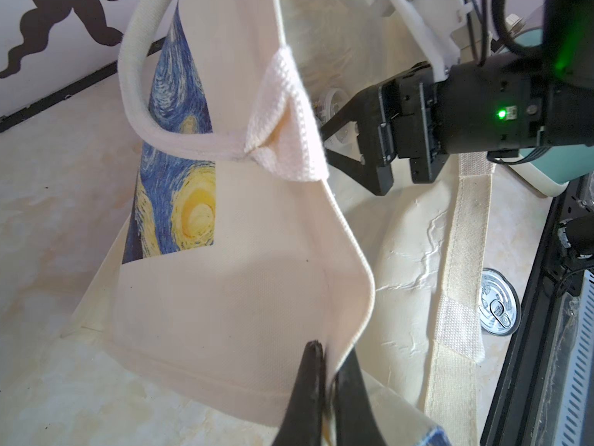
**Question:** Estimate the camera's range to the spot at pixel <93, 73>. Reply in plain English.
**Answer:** About 42.4 cm from the camera.

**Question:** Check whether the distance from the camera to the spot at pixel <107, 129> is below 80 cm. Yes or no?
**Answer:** yes

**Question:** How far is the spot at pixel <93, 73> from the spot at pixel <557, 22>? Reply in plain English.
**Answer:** approx 55.4 cm

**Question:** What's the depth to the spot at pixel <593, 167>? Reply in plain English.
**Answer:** Close to 39.4 cm.

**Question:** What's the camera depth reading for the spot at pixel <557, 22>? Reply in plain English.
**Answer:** Around 9.8 cm.

